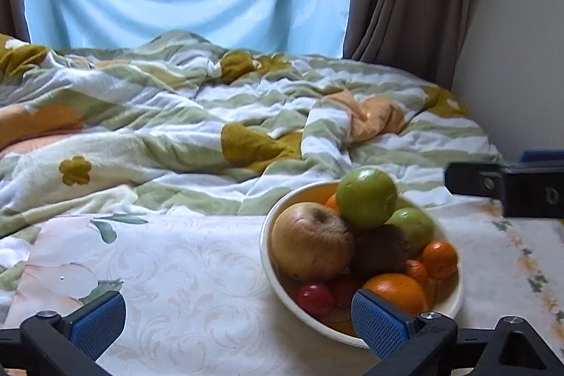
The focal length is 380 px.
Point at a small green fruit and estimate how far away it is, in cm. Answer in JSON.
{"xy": [367, 191], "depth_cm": 29.8}
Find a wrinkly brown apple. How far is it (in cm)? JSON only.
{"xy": [310, 240], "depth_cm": 28.9}
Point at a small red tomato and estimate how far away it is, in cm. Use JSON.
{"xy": [313, 297], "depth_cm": 28.1}
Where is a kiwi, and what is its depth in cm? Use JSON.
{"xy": [381, 249], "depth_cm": 29.5}
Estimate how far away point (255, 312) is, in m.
0.311
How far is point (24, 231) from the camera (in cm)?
60.8
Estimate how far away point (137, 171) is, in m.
0.707
